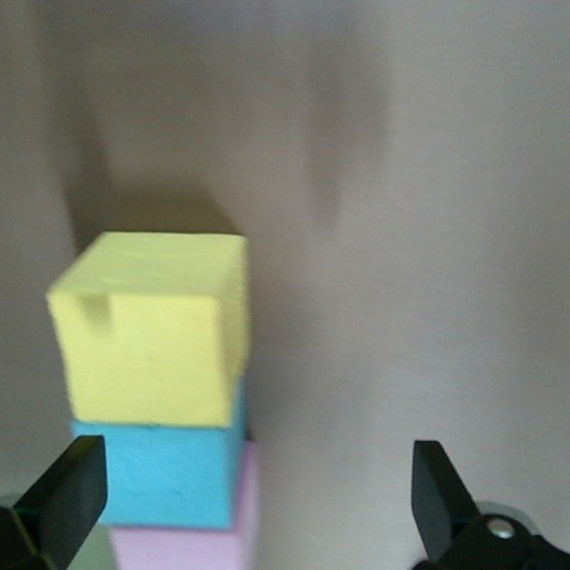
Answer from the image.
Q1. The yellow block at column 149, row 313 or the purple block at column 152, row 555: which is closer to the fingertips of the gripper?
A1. The yellow block.

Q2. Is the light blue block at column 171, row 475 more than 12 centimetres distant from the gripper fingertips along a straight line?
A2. No.

